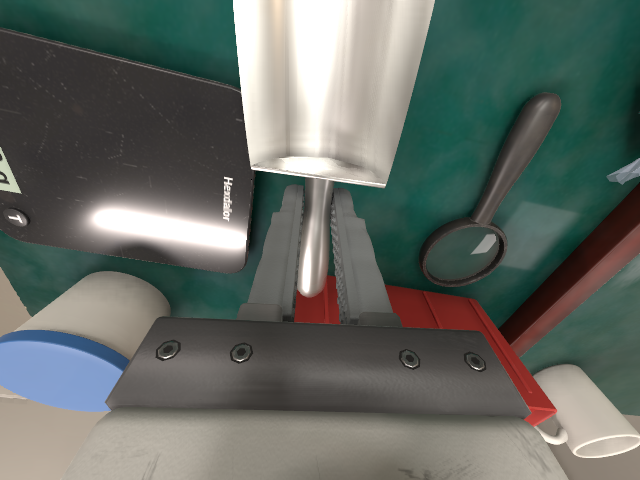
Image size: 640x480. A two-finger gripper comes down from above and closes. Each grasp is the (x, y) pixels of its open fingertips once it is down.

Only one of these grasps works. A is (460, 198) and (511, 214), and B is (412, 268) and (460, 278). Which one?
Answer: A

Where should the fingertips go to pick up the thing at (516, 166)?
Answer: [[463, 200], [513, 219]]

